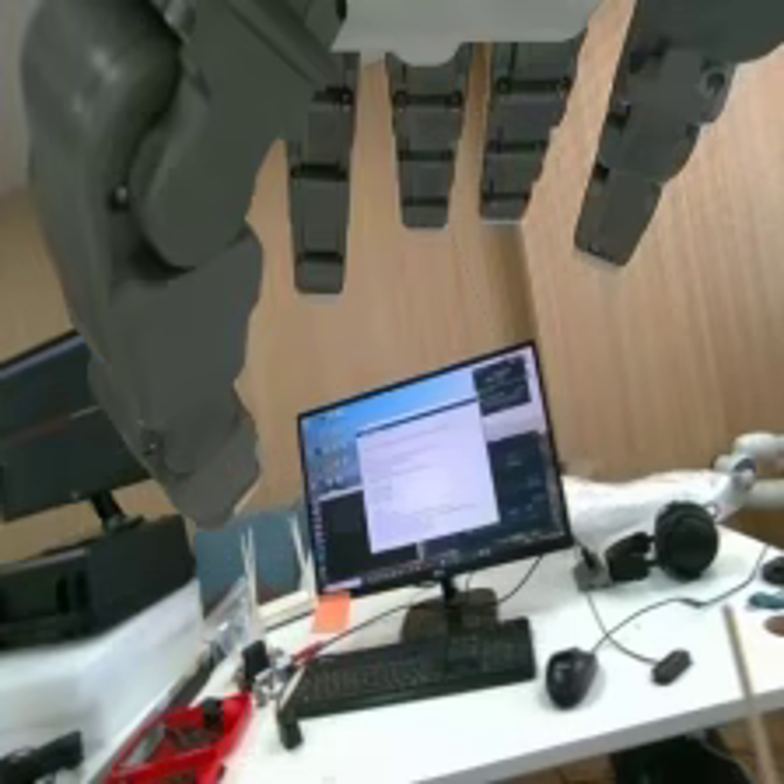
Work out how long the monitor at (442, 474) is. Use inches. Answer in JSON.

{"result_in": 20.6}

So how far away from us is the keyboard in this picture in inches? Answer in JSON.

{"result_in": 30.5}

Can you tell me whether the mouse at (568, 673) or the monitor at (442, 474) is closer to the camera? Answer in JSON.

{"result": "mouse"}

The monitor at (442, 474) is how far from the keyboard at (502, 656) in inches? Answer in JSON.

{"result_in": 12.3}

